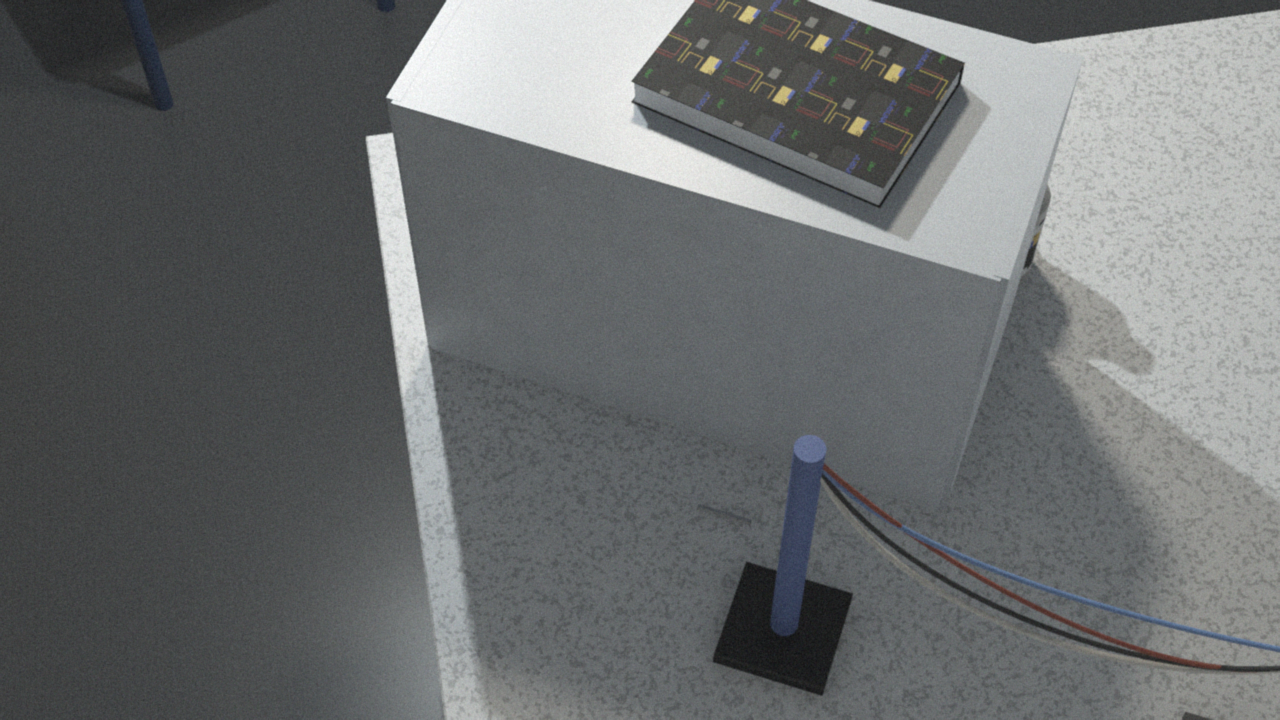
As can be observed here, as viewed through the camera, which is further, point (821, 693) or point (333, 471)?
point (333, 471)

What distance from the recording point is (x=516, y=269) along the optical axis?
1495 mm

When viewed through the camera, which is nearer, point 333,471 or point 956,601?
point 956,601

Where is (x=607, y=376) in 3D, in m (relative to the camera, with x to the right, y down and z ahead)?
(-0.028, 0.014, 1.575)

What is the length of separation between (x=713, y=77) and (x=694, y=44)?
3.7 centimetres

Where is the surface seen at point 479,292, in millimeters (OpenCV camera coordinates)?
(-137, -58, 1544)

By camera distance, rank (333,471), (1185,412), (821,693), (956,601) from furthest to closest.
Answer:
(333,471), (1185,412), (821,693), (956,601)

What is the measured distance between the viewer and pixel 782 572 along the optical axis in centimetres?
138.6

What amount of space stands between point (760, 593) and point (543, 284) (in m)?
0.312

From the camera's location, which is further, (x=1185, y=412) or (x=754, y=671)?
(x=1185, y=412)

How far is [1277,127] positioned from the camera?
1.803m

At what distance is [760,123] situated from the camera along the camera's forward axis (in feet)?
4.384

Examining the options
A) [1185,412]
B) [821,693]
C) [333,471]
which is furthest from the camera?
[333,471]

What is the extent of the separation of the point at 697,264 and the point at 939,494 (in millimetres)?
310

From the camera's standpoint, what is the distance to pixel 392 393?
2422mm

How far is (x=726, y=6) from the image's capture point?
1.405 metres

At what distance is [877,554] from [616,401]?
0.874ft

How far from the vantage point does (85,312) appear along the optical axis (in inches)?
98.36

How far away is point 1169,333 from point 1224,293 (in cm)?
7.5

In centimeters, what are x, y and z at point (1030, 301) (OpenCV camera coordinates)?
(36.3, -5.4, 168.0)

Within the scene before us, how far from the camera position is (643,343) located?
1.513 m

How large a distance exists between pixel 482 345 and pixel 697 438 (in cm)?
20.9

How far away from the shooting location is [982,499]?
1.559 metres
